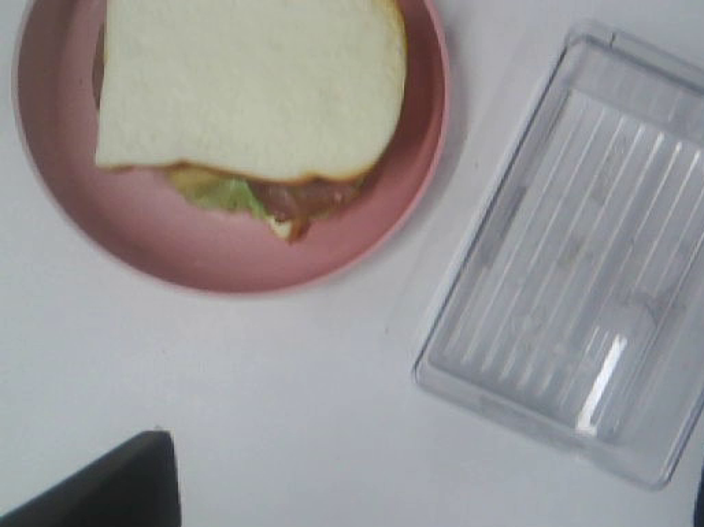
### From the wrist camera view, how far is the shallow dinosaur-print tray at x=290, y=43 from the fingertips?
I can't spot any shallow dinosaur-print tray.

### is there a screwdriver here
no

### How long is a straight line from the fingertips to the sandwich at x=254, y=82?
My estimate: 0.236 m.

